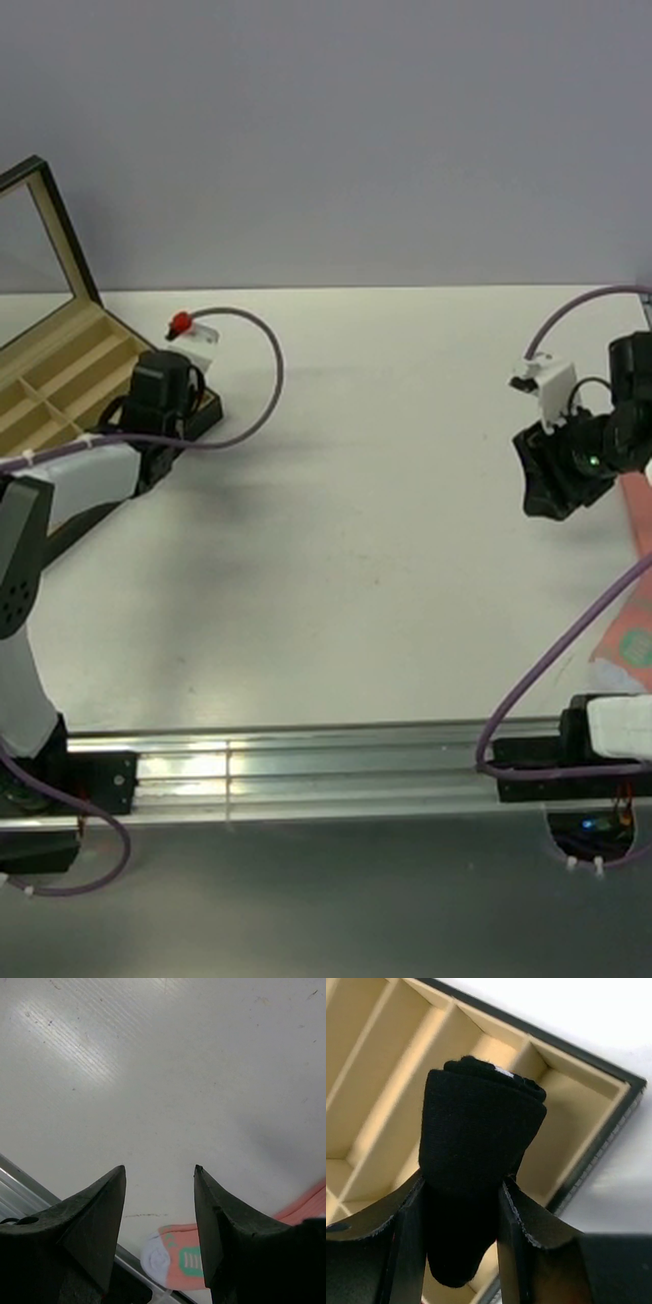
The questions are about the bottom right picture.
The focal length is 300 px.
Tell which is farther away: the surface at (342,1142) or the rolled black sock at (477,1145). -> The surface at (342,1142) is further.
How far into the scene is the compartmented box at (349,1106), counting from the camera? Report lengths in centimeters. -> 24.3 cm, roughly.
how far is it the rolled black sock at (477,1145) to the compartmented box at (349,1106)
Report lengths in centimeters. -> That's roughly 17.5 cm.
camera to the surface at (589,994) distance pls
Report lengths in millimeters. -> That's 200 mm.
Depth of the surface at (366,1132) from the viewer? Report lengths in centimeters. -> It's about 26.1 cm away.
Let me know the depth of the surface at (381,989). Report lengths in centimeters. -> The depth is 26.1 cm.
